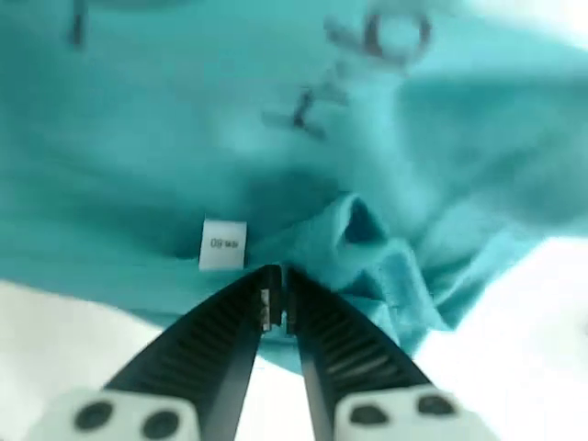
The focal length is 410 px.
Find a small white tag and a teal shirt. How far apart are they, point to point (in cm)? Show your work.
Small white tag: pixel (223, 245), depth ≈ 14.0 cm
Teal shirt: pixel (184, 138), depth ≈ 13.1 cm
Offset in the image plane ≈ 3.6 cm
Depth offset = 14.0 - 13.1 = 0.9 cm
Straight-line distance = √(offset in the image plane² + depth offset²) = √(3.6² + 0.9²) = 3.7 cm
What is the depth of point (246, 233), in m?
0.143
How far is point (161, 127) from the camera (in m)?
0.130
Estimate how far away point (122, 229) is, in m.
0.142
